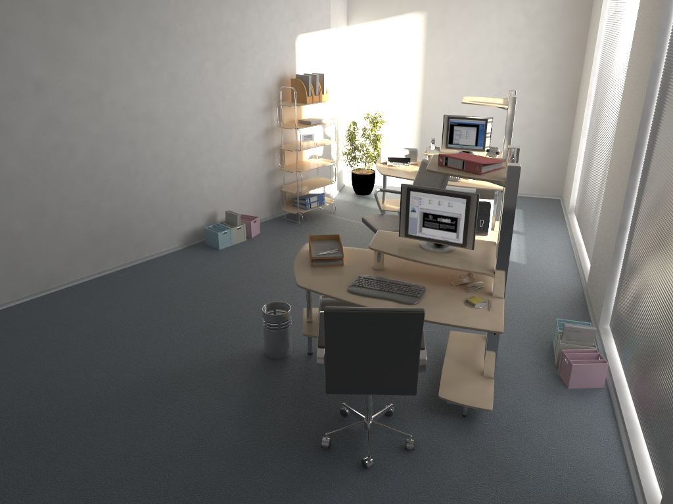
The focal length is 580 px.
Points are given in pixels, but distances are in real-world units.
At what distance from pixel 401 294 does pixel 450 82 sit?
488 centimetres

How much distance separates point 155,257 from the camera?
5998 millimetres

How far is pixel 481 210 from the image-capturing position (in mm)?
6025

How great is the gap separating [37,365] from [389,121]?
18.0 feet

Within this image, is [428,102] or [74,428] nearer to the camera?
[74,428]

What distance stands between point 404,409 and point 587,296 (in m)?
2.35

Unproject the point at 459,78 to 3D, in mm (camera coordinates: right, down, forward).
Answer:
(1607, -2267, 7602)

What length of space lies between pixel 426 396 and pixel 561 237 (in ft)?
11.3

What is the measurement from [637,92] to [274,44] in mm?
3820

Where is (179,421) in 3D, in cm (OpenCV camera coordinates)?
(-98, 106, 364)

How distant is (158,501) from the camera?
10.0ft

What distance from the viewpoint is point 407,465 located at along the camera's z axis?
10.8 ft

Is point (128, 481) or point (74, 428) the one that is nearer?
point (128, 481)

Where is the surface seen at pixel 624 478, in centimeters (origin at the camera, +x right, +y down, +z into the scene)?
(158, 125, 320)

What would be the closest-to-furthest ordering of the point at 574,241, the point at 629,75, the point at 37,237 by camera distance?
the point at 629,75, the point at 37,237, the point at 574,241

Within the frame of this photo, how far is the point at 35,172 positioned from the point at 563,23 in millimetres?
6076

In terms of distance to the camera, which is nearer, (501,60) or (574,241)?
(574,241)

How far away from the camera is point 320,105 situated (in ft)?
23.8

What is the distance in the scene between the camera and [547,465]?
3.29m

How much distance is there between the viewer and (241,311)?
4.95 m

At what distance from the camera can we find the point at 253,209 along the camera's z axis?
270 inches

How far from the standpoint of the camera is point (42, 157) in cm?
494

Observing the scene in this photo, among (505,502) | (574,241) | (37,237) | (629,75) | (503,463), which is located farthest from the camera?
(574,241)
